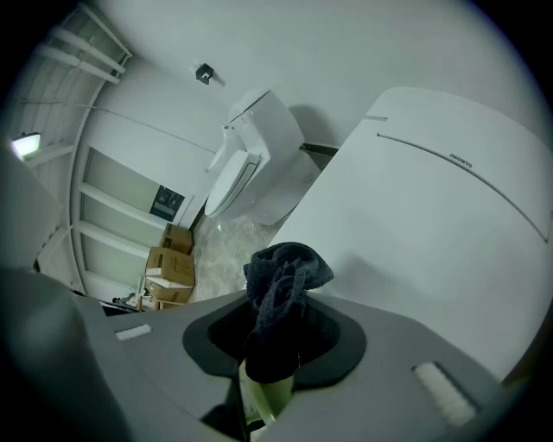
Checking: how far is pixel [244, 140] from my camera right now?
Close to 769 mm.
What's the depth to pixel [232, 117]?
Somewhere near 615 mm.
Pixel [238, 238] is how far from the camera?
Depth: 1223 mm.
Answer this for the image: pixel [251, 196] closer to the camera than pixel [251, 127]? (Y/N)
N
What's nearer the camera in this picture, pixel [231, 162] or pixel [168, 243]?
The nearer one is pixel [231, 162].
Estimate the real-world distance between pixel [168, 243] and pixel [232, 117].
Close to 2063 mm.
